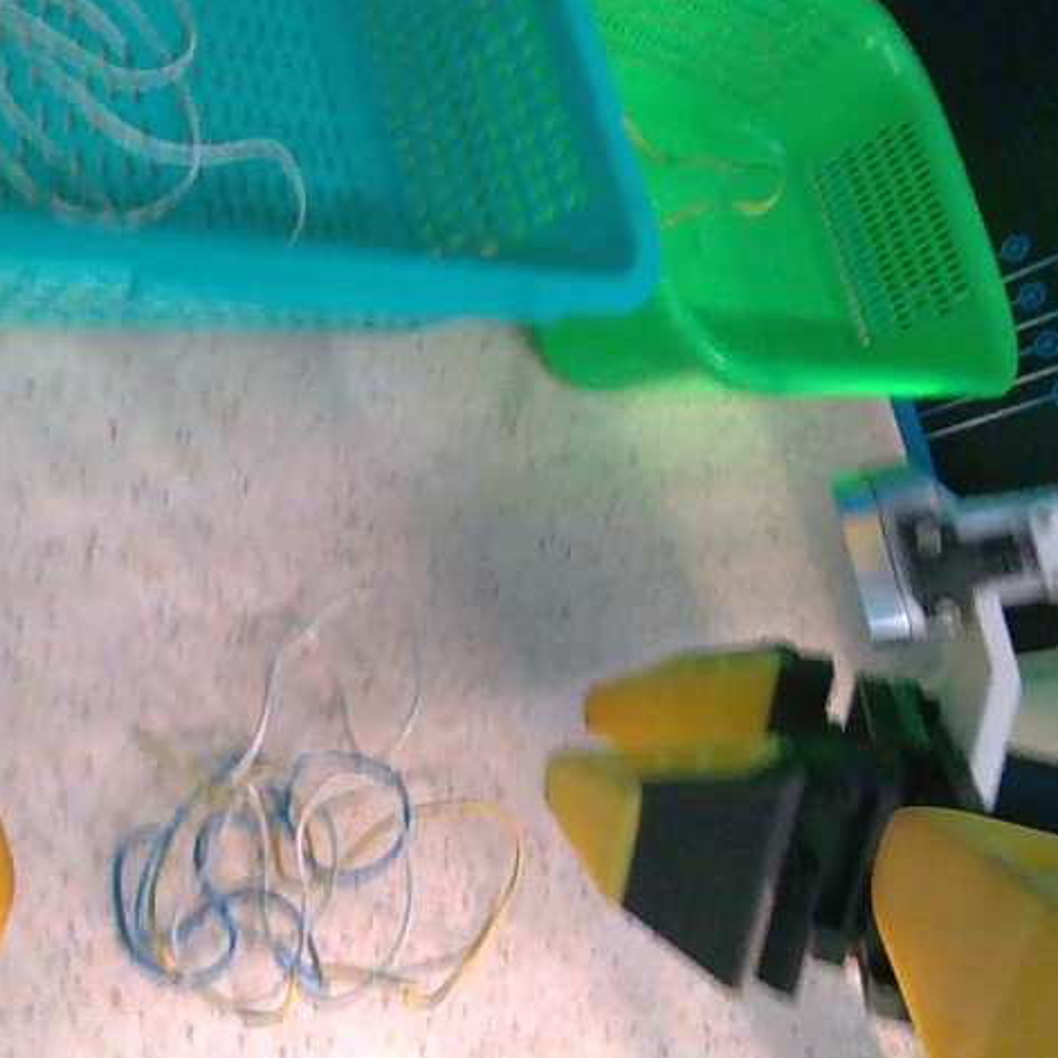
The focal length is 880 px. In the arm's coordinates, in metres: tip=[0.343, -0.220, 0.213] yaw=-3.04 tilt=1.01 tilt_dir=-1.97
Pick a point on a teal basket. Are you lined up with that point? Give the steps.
Teal basket: pixel (450, 124)
Where the gripper would land, going straight down: (11, 855)
Offset right in the picture ≈ 0.110 m
Offset up in the picture ≈ 0.284 m
Picture right, in the arm's axes = (cos(yaw), sin(yaw)) = (cos(-3.04), sin(-3.04)) = (-0.995, -0.101)
Picture up, in the arm's axes = (-sin(yaw), cos(yaw)) = (0.101, -0.995)
Move = offset right * picture right + offset up * picture up = 0.110 * (-0.995, -0.101) + 0.284 * (0.101, -0.995) = (-0.081, -0.294) m
New position = tip + move = (0.343, -0.220) + (-0.081, -0.294) = (0.262, -0.514) m
Length of the move = sqrt((-0.081)^2 + (-0.294)^2) = 0.305 m
Lined up (within 0.02 m)? 0.305 >= 0.02, so no
